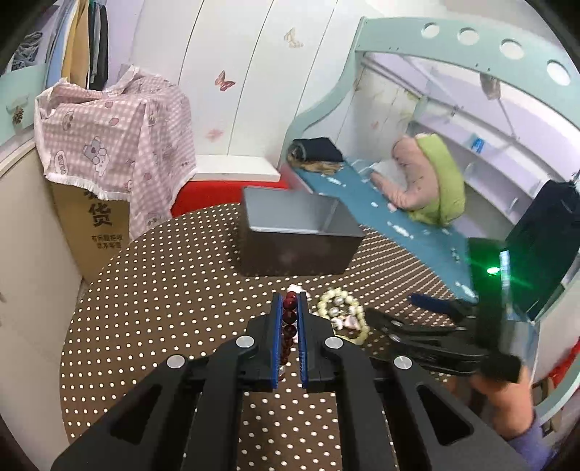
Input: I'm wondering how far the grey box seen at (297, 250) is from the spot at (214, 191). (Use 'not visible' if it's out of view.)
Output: 1.035 m
